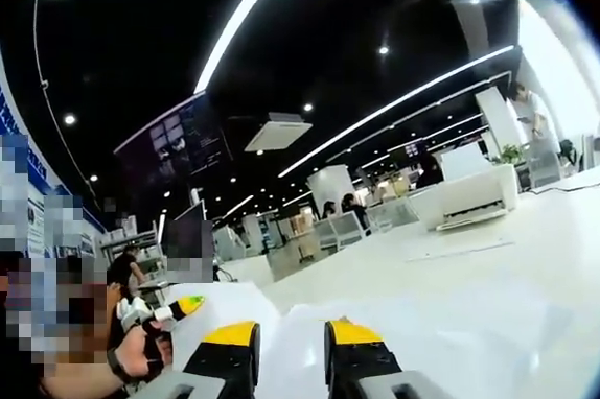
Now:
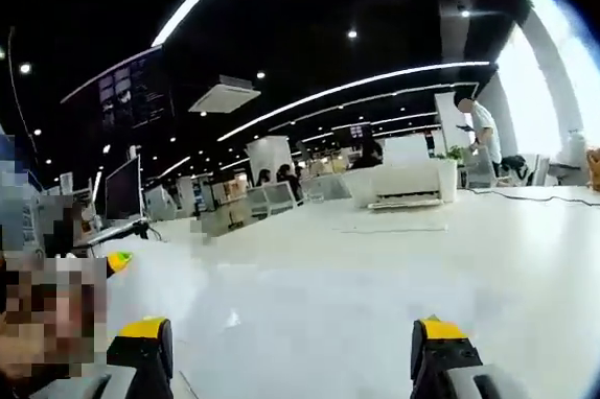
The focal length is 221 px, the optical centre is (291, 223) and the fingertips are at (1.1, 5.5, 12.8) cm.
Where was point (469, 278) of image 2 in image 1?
[540, 291]
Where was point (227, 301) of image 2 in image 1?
[302, 340]
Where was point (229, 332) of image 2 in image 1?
[306, 372]
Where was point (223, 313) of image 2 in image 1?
[298, 353]
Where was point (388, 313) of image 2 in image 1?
[463, 342]
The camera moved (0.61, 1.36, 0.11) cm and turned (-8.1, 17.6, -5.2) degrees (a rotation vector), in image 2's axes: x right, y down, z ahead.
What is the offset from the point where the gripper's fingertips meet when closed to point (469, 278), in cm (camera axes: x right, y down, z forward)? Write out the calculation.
In image 1: (540, 291)
Lens distortion: too large to triangulate
Estimated depth: about 21.4 cm
Right of the camera: about 23.6 cm
Down from the camera: about 7.3 cm
From the fingertips = (right, down, depth) - fingertips = (23.6, 7.3, 21.4) - (1.1, 5.5, 12.8) = (22.5, 1.8, 8.6) cm
Is that point where the fingertips would close? no
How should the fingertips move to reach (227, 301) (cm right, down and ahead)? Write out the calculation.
In image 1: (302, 340)
Lens distortion: too large to triangulate
Estimated depth: about 34.9 cm
Right of the camera: about -10.9 cm
Down from the camera: about 13.3 cm
From the fingertips = (right, down, depth) - fingertips = (-10.9, 13.3, 34.9) - (1.1, 5.5, 12.8) = (-12.0, 7.8, 22.1) cm
Is that point where the fingertips would close? no
